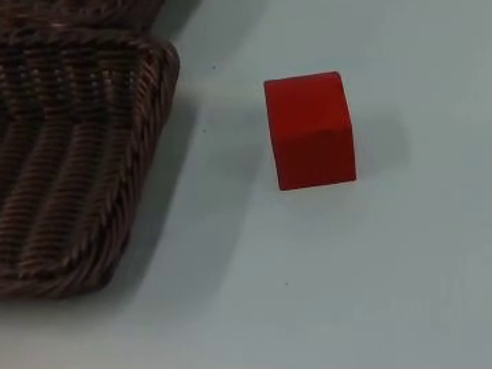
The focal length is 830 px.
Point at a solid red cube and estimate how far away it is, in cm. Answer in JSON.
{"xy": [307, 113], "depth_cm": 48.5}
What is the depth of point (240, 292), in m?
0.47
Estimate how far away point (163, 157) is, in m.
0.54
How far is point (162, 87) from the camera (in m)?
0.49
